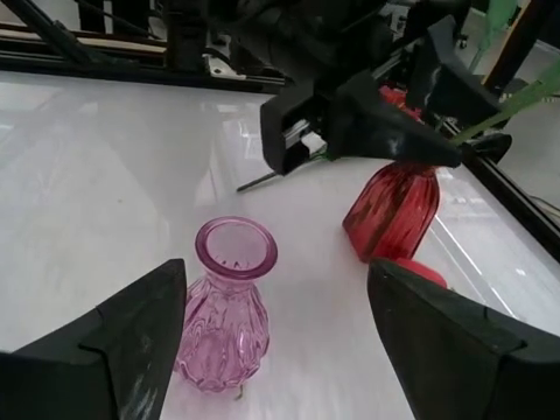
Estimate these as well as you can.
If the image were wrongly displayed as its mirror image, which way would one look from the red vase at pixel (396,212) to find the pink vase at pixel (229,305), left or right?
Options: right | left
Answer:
right
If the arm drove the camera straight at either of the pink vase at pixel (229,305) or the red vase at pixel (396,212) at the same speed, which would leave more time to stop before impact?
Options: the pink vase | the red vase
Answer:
the red vase
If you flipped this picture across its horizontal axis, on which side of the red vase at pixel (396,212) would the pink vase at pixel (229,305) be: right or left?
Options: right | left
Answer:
left
